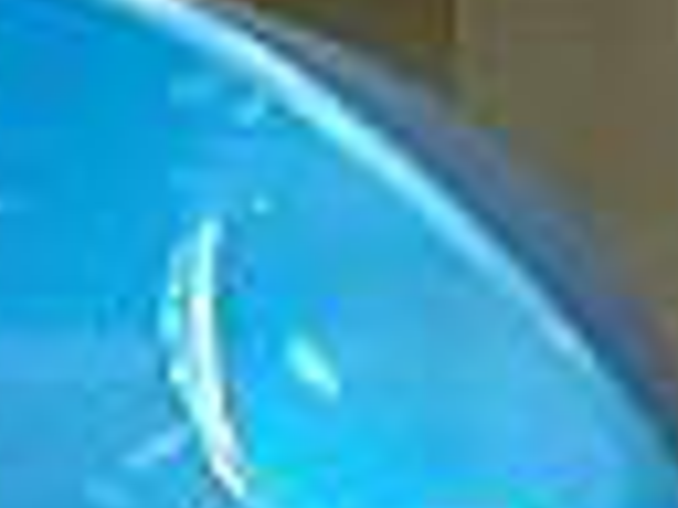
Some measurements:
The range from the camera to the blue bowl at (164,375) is 19.4 centimeters.
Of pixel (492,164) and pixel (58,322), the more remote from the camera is pixel (58,322).
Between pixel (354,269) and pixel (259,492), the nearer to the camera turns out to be pixel (354,269).
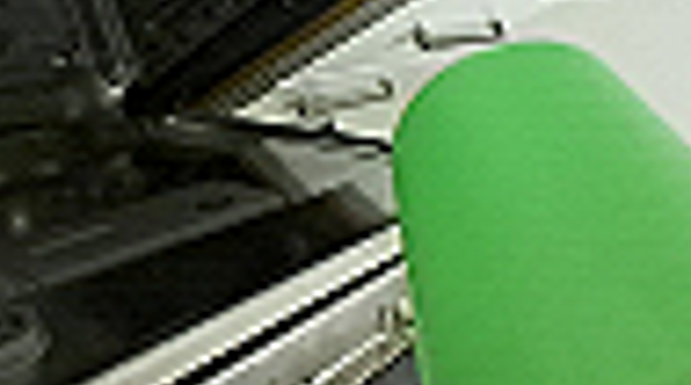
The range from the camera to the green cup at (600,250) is 13.5 centimeters.
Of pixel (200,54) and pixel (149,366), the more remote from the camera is pixel (200,54).
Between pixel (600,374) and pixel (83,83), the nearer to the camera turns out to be pixel (600,374).
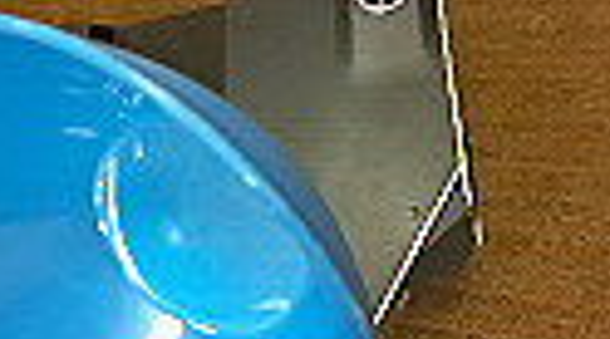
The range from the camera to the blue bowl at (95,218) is 18.4 centimeters.
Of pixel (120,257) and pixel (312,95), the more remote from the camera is pixel (312,95).
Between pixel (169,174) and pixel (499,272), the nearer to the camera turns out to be pixel (169,174).
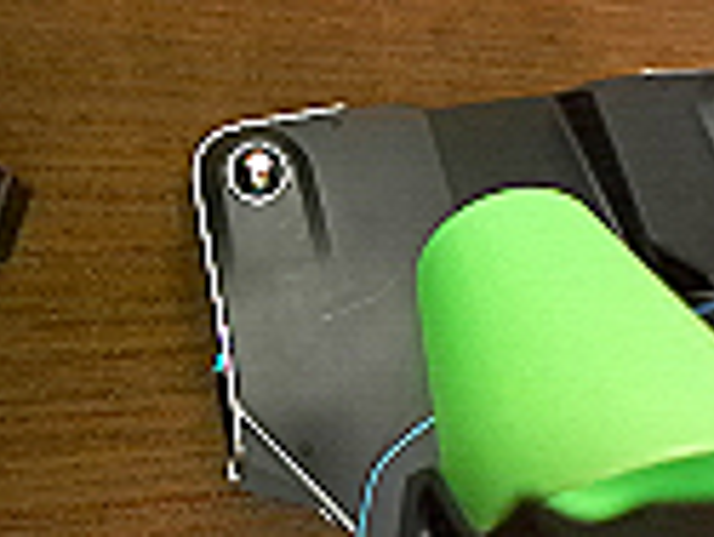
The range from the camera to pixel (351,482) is 39.7 centimeters.
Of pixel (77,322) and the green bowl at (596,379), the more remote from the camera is pixel (77,322).
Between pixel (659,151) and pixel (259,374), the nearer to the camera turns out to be pixel (259,374).
